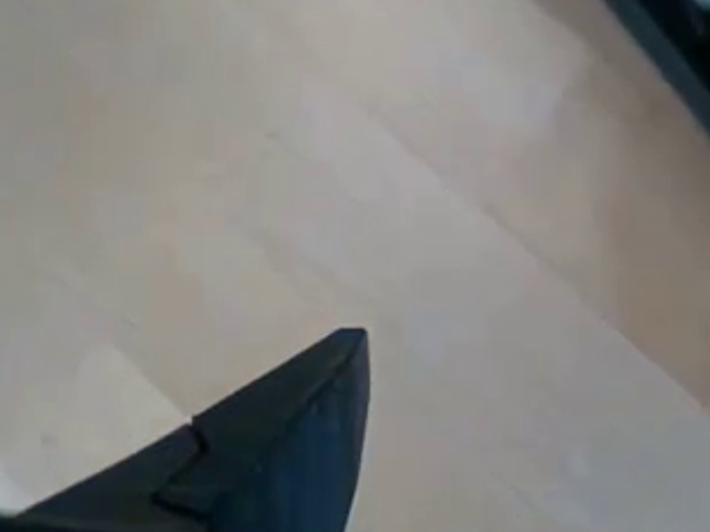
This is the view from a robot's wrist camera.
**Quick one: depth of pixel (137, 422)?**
21.4 cm.

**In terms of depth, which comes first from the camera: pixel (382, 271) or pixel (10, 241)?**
Pixel (382, 271).

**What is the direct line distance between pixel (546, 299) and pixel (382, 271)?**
4.2 cm.

